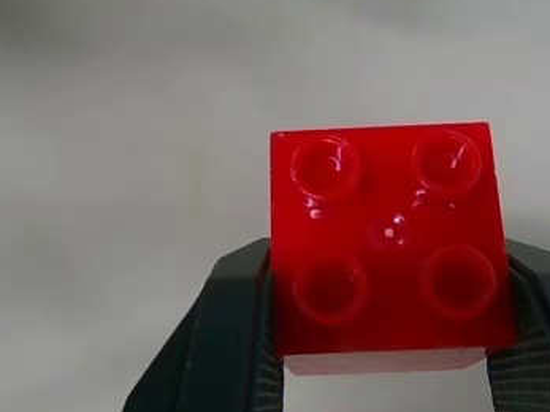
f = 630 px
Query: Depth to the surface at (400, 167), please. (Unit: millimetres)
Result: 84
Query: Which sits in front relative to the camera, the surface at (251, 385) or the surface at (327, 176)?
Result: surface at (251, 385)
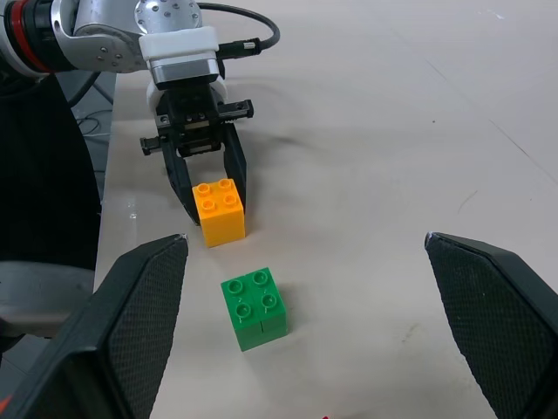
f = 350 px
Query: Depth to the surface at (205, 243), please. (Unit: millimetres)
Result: 257
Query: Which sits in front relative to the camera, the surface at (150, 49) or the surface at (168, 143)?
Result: surface at (150, 49)
